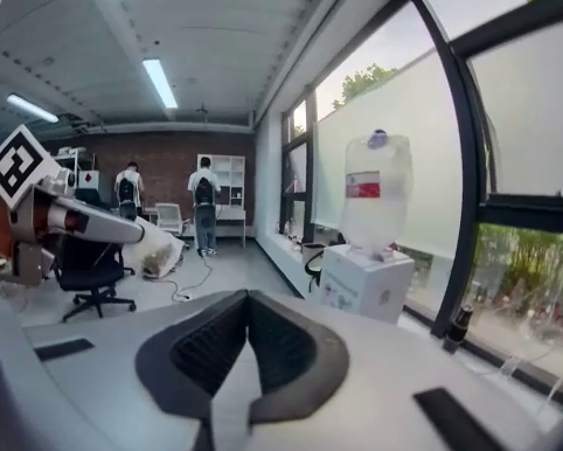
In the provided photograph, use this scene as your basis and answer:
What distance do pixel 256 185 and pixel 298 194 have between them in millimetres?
1556

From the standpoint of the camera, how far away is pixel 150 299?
1.46 meters

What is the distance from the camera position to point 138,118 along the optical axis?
8.914 ft

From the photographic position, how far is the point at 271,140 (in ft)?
9.52

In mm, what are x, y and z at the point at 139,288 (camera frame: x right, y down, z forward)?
(-1575, 770, 1581)

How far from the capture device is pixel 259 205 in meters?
3.55

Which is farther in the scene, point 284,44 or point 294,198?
point 294,198

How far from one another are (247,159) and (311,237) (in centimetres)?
250.8

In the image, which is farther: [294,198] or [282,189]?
[282,189]

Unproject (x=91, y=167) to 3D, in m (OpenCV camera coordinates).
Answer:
(-4.306, -1.229, 2.478)

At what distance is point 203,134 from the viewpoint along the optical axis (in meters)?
3.37

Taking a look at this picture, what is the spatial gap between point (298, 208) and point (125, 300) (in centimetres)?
250.0

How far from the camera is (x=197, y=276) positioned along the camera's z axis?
84.49 inches

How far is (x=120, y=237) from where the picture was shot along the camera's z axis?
148 mm

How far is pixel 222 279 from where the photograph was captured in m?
2.18

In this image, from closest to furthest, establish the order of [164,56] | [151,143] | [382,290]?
[382,290]
[164,56]
[151,143]

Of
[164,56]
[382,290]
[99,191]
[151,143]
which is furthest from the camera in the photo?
[151,143]

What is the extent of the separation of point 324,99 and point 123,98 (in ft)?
11.53

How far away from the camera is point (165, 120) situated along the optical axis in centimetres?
296.3

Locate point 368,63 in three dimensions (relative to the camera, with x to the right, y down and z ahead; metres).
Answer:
(0.852, -1.396, 1.154)

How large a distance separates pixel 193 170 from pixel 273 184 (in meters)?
1.91

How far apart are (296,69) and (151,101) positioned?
2.76 metres

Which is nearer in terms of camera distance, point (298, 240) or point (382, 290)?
point (382, 290)
